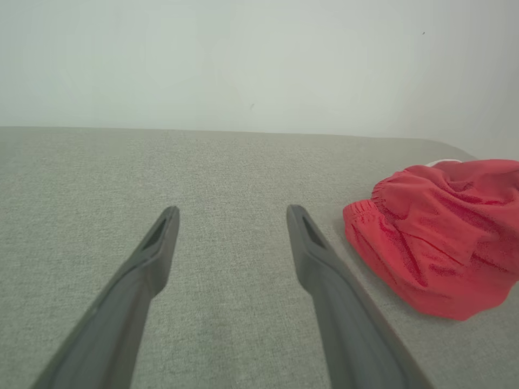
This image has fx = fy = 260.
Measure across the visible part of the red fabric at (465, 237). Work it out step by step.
Real size ~ 13.0 cm
Endpoints: (414, 166), (507, 294)
Size in the image = sqrt((507 - 414)**2 + (294 - 166)**2) = 158 px
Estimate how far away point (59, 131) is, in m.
0.38
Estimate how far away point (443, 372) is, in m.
0.19
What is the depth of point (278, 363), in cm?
17.2
